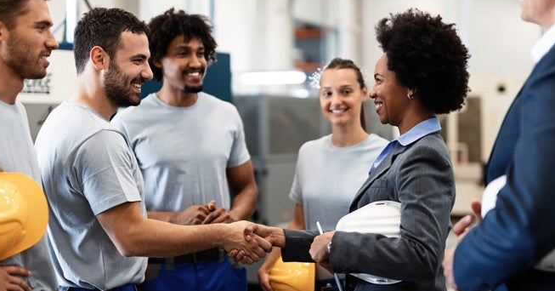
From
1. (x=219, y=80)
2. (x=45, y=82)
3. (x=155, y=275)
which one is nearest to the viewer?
(x=155, y=275)

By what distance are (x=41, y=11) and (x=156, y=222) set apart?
0.65 metres

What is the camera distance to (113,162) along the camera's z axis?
1.92 m

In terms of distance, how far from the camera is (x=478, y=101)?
9.01 metres

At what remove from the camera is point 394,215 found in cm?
167

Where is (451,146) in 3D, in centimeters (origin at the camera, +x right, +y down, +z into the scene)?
(219, 2, 902)

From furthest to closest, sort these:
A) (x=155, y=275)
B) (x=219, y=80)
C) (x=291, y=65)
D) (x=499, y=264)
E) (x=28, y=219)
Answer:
(x=291, y=65) → (x=219, y=80) → (x=155, y=275) → (x=28, y=219) → (x=499, y=264)

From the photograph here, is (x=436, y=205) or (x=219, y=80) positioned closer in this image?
(x=436, y=205)

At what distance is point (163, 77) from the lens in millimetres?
2829

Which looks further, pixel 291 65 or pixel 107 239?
pixel 291 65

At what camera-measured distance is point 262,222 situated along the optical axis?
530 cm

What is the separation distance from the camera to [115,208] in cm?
192

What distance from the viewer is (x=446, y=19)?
11434mm

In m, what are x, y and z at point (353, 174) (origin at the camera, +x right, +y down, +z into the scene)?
(0.28, 0.10, 2.64)

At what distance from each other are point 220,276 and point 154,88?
3.74 feet

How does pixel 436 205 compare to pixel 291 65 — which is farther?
pixel 291 65

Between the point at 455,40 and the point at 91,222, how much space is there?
109cm

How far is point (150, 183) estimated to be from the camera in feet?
8.76

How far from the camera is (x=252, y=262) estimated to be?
2.29 metres

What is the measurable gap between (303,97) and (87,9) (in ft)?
6.33

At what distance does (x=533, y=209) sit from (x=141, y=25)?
1469mm

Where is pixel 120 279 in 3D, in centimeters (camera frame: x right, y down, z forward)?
(-44, 38, 204)

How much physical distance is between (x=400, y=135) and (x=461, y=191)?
24.8ft
